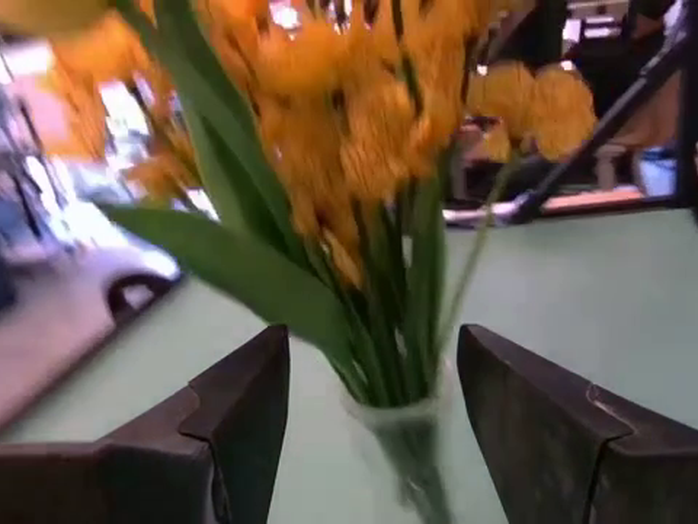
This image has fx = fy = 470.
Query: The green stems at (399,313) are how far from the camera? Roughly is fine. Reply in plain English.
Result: Depth: 142 millimeters.
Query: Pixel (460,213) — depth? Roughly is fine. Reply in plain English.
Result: 740 millimeters.
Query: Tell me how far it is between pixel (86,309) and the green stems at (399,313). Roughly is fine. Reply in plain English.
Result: Just about 3351 millimeters.
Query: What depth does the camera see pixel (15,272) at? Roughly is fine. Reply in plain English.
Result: Estimated at 3649 millimeters.
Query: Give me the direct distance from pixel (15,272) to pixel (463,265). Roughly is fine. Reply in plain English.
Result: Just about 4151 millimeters.
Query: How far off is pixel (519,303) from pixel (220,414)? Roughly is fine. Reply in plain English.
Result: Estimated: 490 millimeters.
